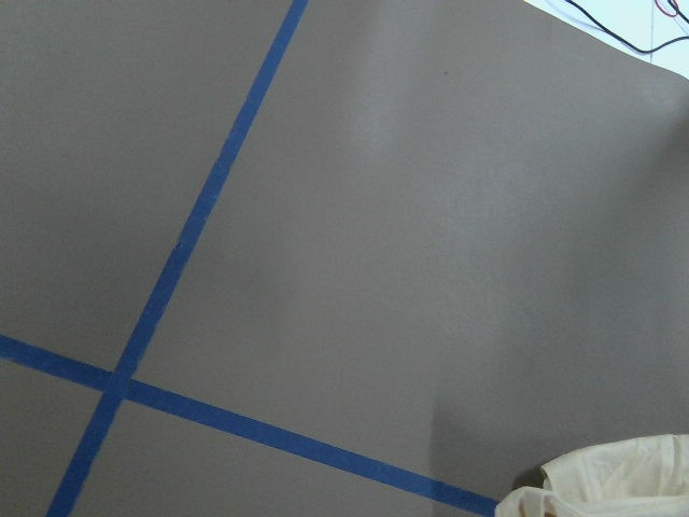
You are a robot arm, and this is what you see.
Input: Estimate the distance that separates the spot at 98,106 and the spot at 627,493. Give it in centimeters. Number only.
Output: 37.9
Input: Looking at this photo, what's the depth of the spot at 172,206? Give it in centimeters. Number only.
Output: 28.4
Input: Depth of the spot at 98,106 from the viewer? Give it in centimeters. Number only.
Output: 29.1
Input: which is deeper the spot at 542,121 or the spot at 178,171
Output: spot at 542,121
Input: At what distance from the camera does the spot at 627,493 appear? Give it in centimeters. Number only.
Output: 28.6
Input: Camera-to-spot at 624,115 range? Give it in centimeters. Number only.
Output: 42.0
